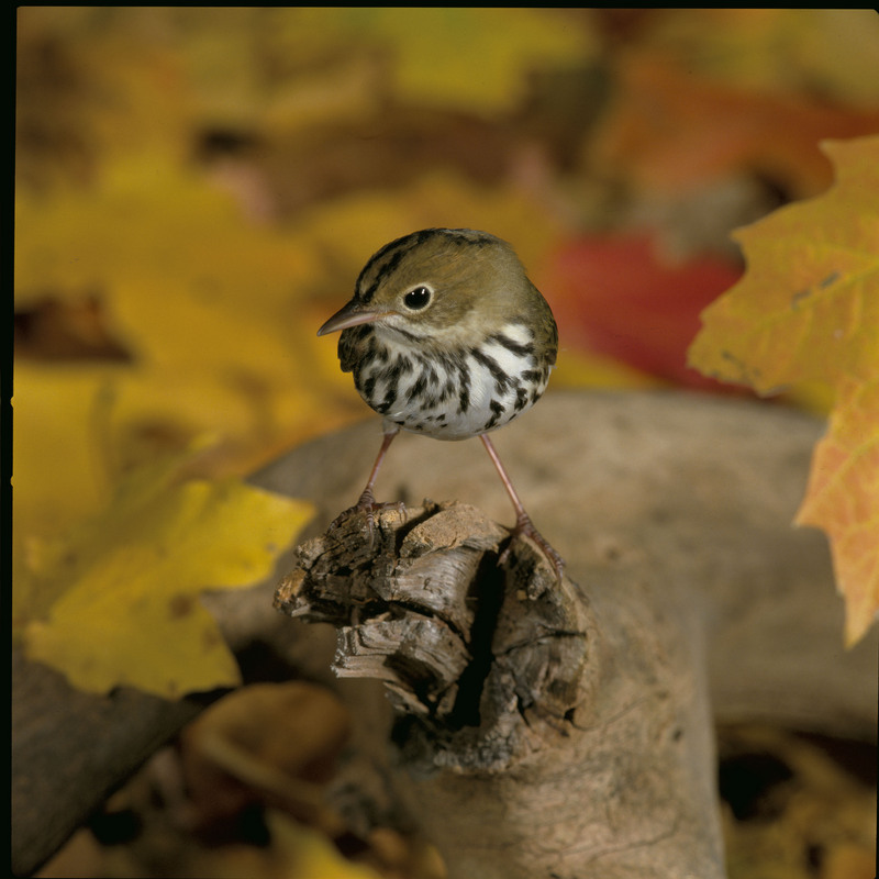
**How far should the jaws open to grab the yellow maple leaf at x=157, y=581? Roughly is fine.**
Best guess: 8 cm.

**How wide do my fingers need to spread to hold the bird at x=446, y=347? Roughly is fine.**
I'd say 5 cm.

**Is the bird at x=446, y=347 farther from the camera than the yellow maple leaf at x=157, y=581, or is it the other way around?**
That's the yellow maple leaf.

